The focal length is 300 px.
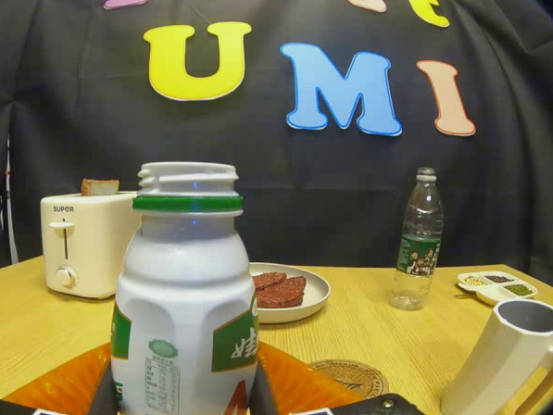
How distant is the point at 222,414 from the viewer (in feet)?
0.296

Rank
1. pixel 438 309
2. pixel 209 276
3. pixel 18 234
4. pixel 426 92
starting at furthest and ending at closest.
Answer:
pixel 426 92 > pixel 18 234 > pixel 438 309 > pixel 209 276

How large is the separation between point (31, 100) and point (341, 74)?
90.6cm

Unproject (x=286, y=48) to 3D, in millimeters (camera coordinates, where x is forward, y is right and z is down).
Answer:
(779, 63, -525)

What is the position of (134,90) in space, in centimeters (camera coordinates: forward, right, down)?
(73.1, -37.4, -39.0)

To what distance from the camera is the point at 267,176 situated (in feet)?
2.557

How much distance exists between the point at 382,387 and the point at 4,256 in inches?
36.86

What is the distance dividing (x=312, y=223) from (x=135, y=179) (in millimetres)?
486

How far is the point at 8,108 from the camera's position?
0.579m

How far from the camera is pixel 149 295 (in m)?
0.082

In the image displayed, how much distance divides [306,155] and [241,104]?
0.229 meters

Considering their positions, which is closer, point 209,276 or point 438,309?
point 209,276

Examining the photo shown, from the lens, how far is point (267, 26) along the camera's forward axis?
30.50 inches

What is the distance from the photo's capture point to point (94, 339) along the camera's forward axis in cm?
23.5

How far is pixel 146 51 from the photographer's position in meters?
0.733

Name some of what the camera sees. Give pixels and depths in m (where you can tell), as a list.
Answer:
- bottle [185, 322]: 0.082 m
- cup [504, 368]

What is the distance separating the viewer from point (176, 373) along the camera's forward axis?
0.267 ft
